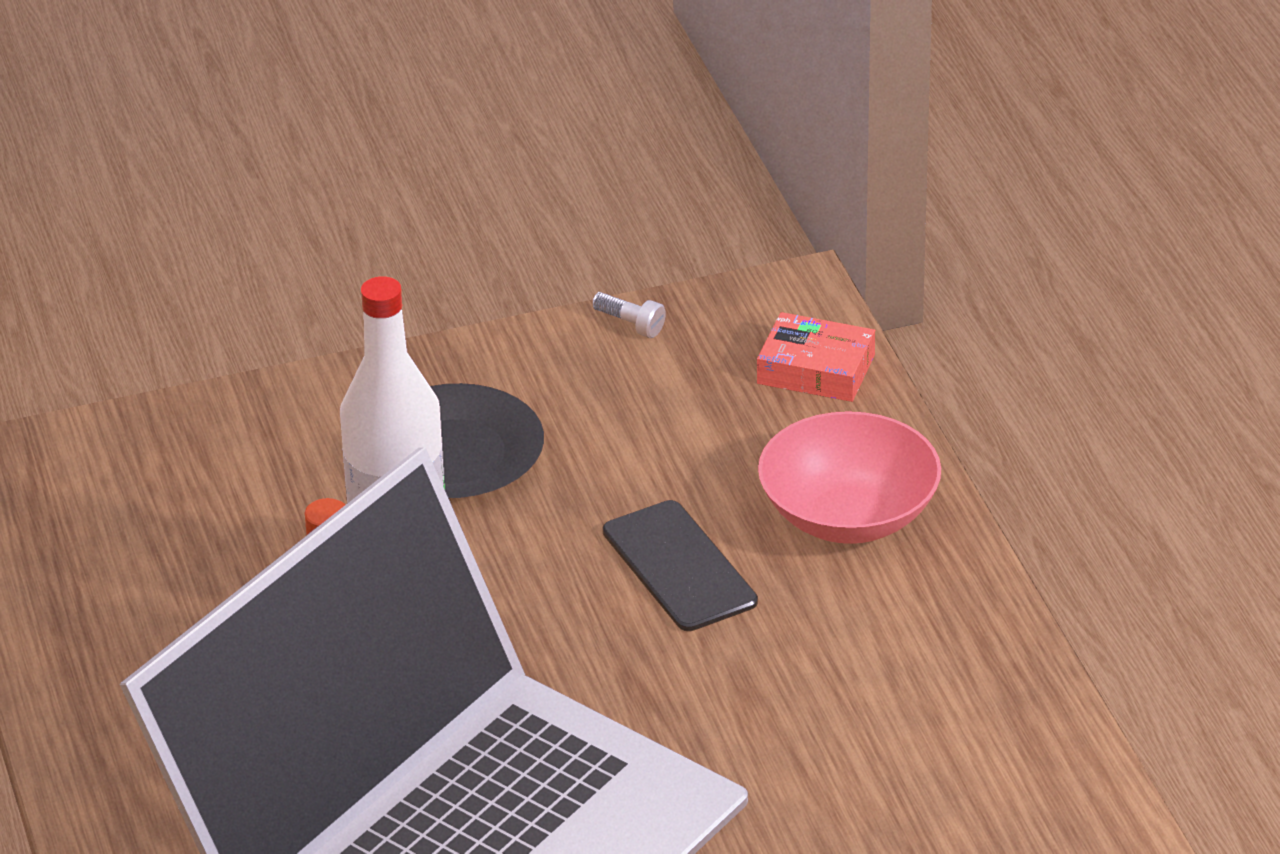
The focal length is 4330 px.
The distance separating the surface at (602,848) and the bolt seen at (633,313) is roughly 2.1 ft.
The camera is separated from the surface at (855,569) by 11.3 ft.
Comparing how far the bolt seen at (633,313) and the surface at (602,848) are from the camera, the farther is the bolt seen at (633,313).
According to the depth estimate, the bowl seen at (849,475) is 11.5 ft from the camera.
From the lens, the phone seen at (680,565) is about 11.3 ft away.
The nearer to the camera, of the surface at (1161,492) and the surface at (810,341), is the surface at (810,341).
